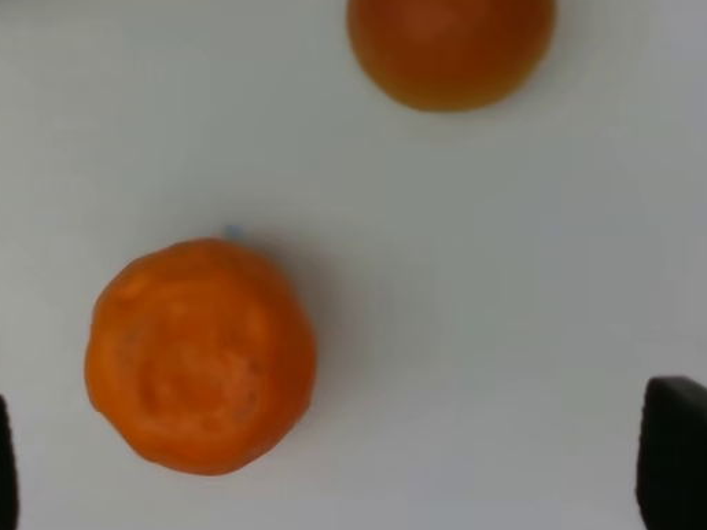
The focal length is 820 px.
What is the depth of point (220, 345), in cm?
24.9
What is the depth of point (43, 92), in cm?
31.6
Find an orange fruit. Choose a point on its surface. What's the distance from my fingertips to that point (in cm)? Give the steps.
Where the fingertips would meet: at (330, 432), depth ≈ 12.0 cm
Orange fruit: at (201, 357), depth ≈ 24.9 cm
Forward = object depth − fingertip depth = 24.9 − 12.0 = 12.9 cm
Right of the fingertips ≈ -3.4 cm
Down from the fingertips ≈ 1.1 cm
Total distance = √(forward² + right² + down²) = √(12.9² + (-3.4)² + 1.1²) = 13.4 cm
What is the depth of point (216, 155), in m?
0.309
